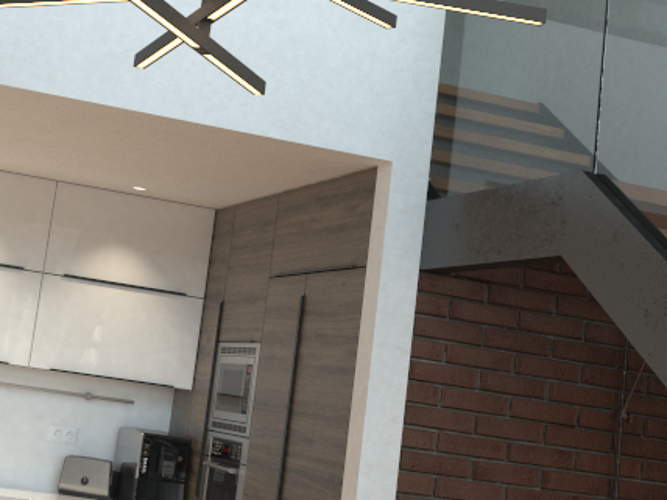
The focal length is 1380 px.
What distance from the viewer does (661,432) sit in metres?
5.76

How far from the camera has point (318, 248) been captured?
5.90 meters

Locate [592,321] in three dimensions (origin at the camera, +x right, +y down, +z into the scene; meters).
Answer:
(1.02, 0.28, 5.68)

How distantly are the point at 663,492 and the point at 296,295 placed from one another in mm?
1659

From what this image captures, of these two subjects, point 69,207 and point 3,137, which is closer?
point 3,137

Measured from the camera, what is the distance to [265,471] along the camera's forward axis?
6064mm

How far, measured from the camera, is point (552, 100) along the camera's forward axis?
4.76 m

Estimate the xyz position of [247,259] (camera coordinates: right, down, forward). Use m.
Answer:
(-0.42, 0.05, 6.71)

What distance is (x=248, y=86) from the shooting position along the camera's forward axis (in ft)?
8.42

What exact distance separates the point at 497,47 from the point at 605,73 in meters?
0.74

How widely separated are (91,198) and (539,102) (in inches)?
115

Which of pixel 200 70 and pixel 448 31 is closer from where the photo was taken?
pixel 200 70

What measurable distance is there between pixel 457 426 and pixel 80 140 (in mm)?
1908

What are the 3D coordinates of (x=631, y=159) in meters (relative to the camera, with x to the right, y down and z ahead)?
(0.89, -0.28, 4.29)

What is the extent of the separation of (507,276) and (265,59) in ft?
4.19

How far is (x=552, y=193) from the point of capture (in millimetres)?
4588

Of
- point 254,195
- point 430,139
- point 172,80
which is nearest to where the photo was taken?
point 172,80

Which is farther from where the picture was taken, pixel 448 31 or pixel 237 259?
pixel 237 259

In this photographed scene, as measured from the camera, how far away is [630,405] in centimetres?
571

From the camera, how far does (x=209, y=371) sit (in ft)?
22.8

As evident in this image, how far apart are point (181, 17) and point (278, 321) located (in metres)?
4.04

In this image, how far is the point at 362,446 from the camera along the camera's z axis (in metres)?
5.23

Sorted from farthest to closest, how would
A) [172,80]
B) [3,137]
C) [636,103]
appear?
[3,137] → [172,80] → [636,103]
